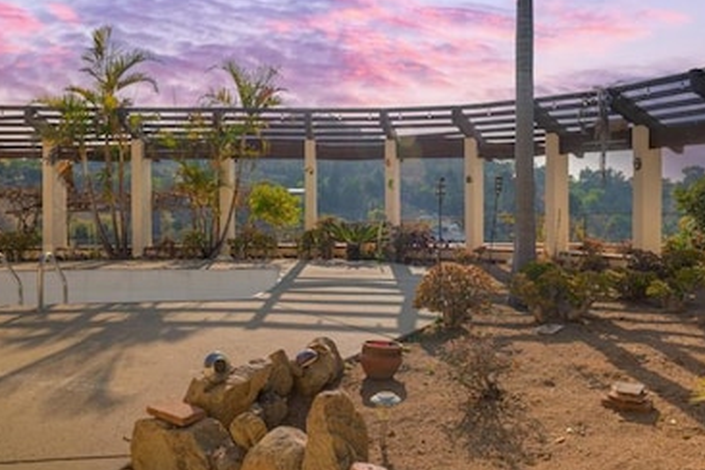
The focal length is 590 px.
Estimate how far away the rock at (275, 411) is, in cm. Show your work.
Edges: (268, 392), (268, 429)
True size: about 31.8 cm
Size in pixels = 429 - 392 = 37 px
Distance from the camera = focal length * true size / size in pixels = 590 * 31.8 / 37 = 507.1 cm
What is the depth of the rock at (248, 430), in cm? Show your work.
Edges: (233, 441), (262, 416)
True size: about 26.3 cm
Size in pixels = sqrt((262 - 233)^2 + (441 - 416)^2) = 38 px
Distance from the camera = focal length * true size / size in pixels = 590 * 26.3 / 38 = 408.3 cm
